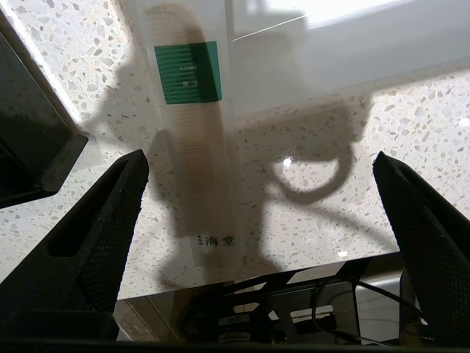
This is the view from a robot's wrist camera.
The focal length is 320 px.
Find the distance between the green label and the camera. I need it in centimeters. Just the number. 14.8
Could you tell me the width of the green label (centimeters)? Just the number. 2.9
